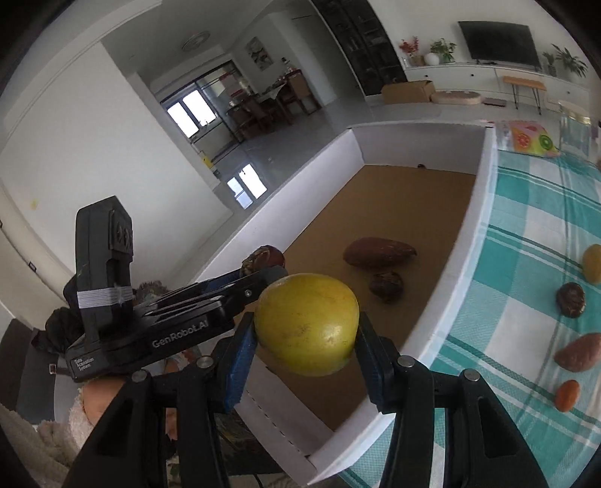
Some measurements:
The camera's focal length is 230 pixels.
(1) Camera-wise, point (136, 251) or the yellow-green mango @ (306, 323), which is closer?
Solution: the yellow-green mango @ (306, 323)
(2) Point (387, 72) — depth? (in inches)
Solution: 84.6 in
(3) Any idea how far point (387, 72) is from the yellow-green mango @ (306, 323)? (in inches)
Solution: 133.2 in
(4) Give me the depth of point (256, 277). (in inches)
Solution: 6.3 in
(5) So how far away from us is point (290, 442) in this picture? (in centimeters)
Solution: 12.1 cm
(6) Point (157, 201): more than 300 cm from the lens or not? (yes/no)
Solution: no
